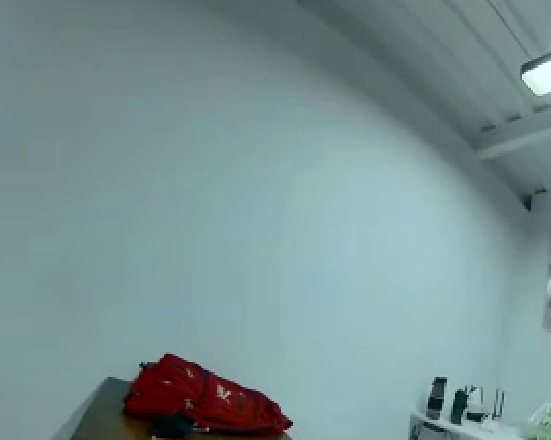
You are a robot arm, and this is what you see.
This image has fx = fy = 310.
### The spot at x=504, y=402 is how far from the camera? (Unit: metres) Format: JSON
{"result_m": 1.69}

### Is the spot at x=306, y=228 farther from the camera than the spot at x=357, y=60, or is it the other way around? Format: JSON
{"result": "spot at x=357, y=60"}

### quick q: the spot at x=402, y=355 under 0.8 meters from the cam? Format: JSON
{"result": false}

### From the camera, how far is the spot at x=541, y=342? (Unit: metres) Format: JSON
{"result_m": 1.79}

